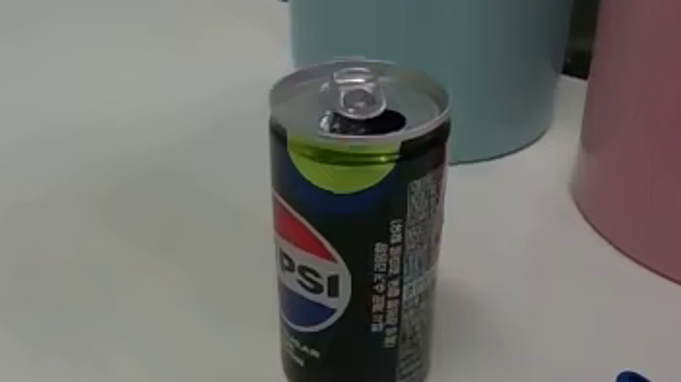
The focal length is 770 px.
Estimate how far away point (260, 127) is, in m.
0.43
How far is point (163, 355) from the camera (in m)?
0.27
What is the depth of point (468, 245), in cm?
33.0
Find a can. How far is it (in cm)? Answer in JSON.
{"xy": [357, 175], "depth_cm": 20.2}
